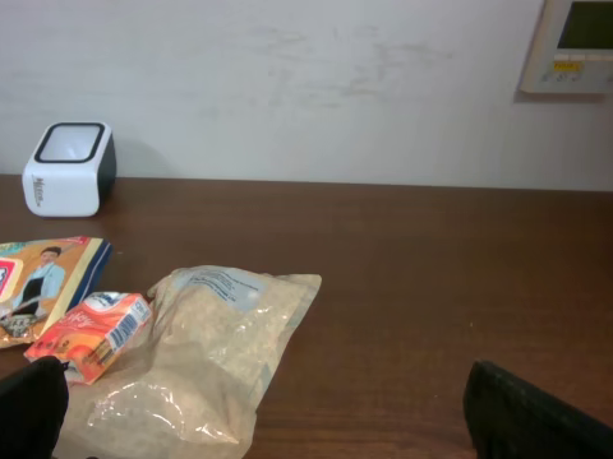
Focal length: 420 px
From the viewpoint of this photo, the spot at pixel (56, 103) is 549 mm away.
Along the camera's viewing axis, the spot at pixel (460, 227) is 538 mm out.
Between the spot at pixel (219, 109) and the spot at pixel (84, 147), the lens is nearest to the spot at pixel (84, 147).
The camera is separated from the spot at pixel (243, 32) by 525 mm.
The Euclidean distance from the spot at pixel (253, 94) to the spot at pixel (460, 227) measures 322 mm.
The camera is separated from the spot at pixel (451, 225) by 544 mm.
